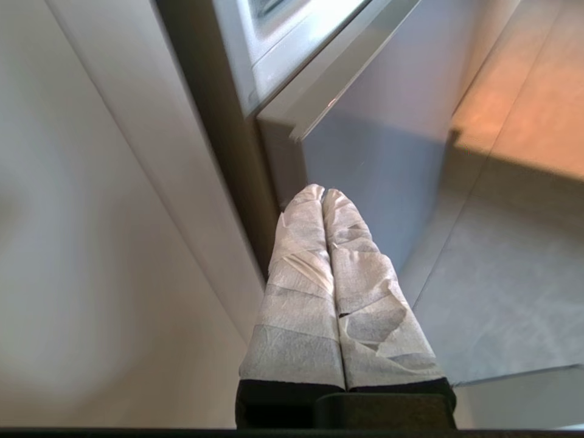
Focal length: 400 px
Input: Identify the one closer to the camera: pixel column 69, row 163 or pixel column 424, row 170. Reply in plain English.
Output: Pixel column 69, row 163, I think.
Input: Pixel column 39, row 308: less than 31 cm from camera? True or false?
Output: True.
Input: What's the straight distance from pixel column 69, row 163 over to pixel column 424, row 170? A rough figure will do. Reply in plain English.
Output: Close to 76 cm.
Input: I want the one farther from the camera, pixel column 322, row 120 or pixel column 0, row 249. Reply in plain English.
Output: Pixel column 322, row 120 is farther.
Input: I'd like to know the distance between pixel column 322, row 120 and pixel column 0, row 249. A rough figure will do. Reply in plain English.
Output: 25 cm or so.
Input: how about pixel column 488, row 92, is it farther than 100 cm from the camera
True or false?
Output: True.
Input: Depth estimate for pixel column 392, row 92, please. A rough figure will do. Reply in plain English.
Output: Roughly 50 cm from the viewpoint.
